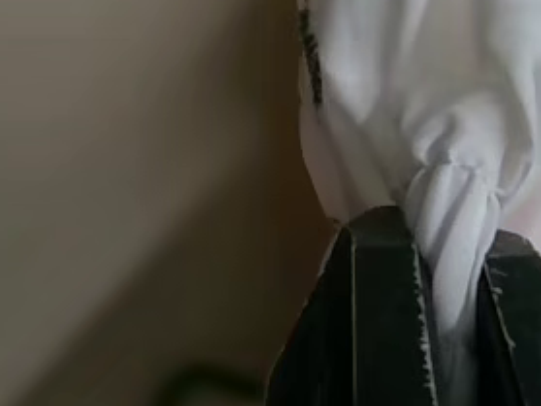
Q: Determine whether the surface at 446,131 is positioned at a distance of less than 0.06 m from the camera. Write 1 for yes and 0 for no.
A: 0
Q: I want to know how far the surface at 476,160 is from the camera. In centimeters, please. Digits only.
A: 8.0
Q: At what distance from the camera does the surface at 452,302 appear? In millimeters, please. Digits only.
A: 73
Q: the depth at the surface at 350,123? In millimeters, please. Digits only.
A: 91
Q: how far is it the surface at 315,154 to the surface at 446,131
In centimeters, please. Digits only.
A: 2.3
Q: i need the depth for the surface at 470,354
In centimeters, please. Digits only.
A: 7.1
